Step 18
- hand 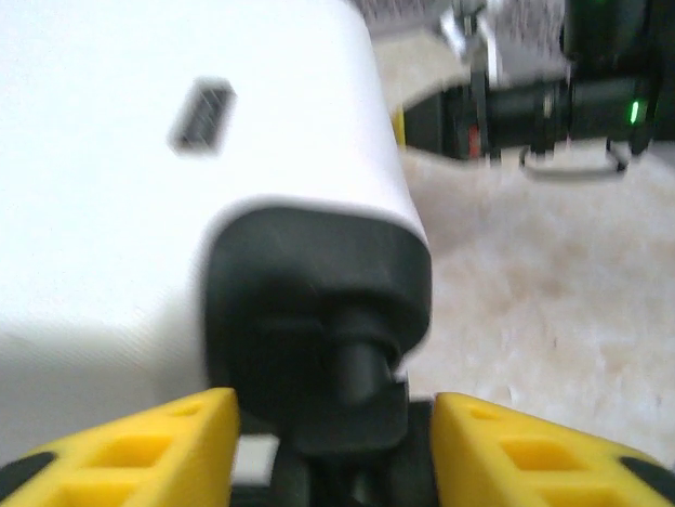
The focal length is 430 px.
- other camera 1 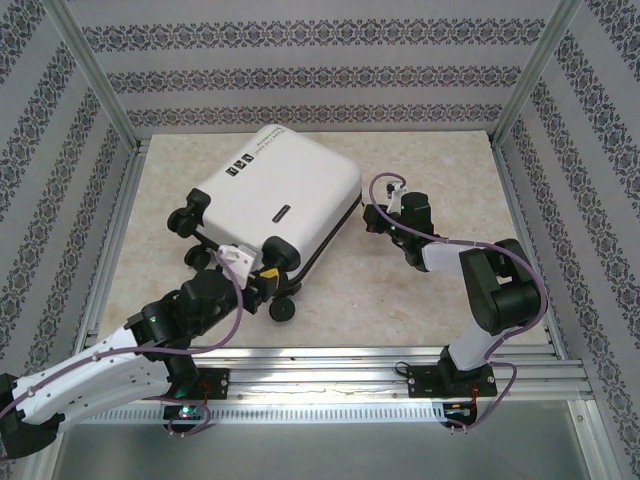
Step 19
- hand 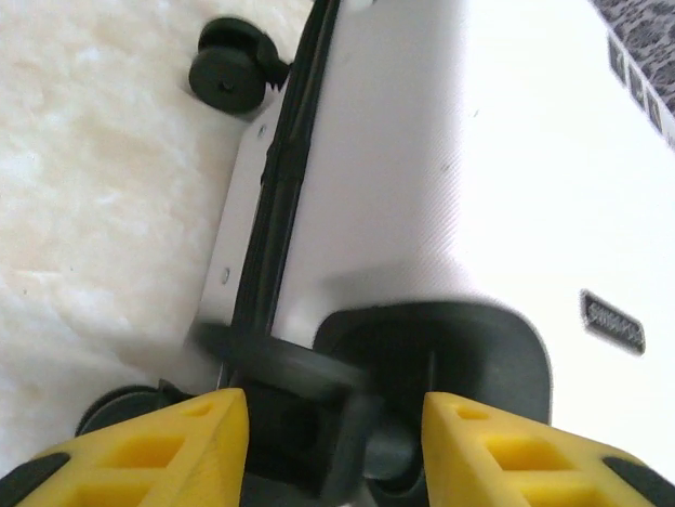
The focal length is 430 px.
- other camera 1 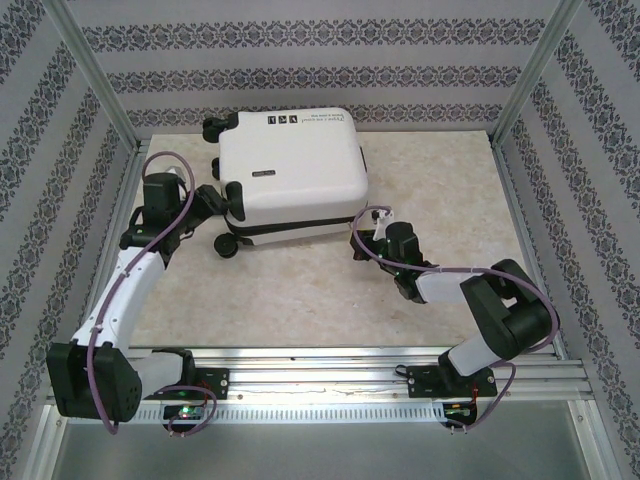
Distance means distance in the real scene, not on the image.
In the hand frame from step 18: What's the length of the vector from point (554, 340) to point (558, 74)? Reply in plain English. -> They're about 8.7 inches apart.
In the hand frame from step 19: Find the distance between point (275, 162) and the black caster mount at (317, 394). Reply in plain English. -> I get 5.7 inches.
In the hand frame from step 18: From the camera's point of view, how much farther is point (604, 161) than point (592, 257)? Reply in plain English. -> It's 5.3 inches deeper.
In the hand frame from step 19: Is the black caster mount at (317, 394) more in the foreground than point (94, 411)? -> Yep.
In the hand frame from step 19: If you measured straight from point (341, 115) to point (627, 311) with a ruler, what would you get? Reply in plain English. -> approx 6.0 inches
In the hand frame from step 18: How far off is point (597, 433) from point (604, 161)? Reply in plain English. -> Straight line: 16.3 inches.
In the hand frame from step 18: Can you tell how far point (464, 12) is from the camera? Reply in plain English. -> Roughly 13.4 inches from the viewpoint.
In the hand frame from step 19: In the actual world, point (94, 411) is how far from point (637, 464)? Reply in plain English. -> That's roughly 10.1 inches.
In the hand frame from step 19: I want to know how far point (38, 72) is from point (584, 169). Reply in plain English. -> Somewhere around 12.8 inches.
